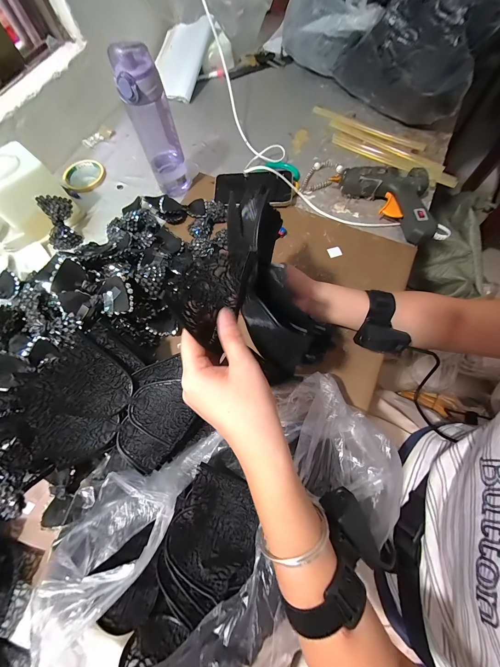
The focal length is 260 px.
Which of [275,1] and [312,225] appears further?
[275,1]

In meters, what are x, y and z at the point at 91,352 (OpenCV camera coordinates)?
(-0.205, 0.025, 0.333)

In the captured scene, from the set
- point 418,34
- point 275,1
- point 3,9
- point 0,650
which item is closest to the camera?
point 0,650

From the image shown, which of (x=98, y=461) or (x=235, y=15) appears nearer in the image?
(x=98, y=461)

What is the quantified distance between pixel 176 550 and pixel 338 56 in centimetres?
99.7

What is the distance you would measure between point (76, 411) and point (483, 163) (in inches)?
77.72

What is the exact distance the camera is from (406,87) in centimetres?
51.4

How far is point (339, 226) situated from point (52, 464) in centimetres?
58.0

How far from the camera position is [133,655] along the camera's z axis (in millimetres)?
247

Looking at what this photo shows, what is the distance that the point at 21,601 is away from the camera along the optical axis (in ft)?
1.053

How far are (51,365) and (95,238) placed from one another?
0.323 meters

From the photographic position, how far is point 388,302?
36.0 cm

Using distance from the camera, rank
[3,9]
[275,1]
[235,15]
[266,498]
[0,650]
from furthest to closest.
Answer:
[275,1]
[235,15]
[3,9]
[0,650]
[266,498]

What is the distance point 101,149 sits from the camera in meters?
0.620

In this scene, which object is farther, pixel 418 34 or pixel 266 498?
pixel 418 34

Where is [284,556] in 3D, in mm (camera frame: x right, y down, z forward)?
(27, 173, 200)

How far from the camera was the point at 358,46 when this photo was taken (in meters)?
0.565

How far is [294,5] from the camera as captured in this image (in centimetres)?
58.0

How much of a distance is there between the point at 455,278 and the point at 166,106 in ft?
3.289

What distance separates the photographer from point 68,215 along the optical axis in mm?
499

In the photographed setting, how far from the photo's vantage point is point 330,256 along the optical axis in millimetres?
476

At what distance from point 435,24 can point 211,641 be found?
0.976 meters

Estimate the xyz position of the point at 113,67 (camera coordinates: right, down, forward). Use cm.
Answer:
(-20.0, -39.0, 37.8)
